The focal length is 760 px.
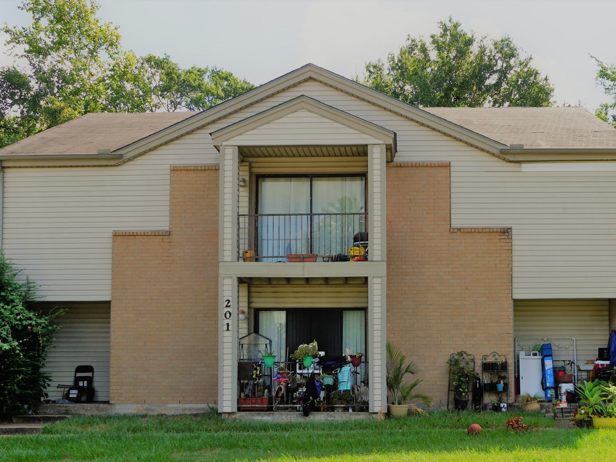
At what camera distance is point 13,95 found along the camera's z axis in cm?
3215

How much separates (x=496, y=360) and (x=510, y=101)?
68.6 ft

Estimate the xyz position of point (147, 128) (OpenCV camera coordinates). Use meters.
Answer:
(-4.12, -2.65, 19.49)

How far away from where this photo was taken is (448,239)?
16.4 meters

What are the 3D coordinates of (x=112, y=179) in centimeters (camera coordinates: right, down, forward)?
(-440, -115, 1705)

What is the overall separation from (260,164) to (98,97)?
18.0 metres

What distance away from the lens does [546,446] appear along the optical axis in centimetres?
1148

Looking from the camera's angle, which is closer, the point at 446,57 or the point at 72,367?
the point at 72,367

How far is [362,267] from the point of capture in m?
15.0

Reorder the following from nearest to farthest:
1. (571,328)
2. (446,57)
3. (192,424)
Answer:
(192,424) → (571,328) → (446,57)

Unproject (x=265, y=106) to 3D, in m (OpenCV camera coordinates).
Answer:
(-0.94, -2.79, 16.93)

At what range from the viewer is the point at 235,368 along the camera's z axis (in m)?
14.9

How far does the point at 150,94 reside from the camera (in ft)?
127

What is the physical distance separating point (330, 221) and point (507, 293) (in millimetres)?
4158

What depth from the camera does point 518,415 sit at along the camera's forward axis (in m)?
14.8

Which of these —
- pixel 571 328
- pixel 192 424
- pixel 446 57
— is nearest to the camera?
pixel 192 424

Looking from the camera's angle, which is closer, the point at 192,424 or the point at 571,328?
the point at 192,424

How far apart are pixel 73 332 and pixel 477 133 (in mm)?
10359

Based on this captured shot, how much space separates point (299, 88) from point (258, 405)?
7.02 metres

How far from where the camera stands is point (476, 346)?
16125mm

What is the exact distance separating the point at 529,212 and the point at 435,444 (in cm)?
650

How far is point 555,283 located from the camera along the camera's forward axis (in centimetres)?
1620

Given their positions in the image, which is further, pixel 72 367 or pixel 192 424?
pixel 72 367
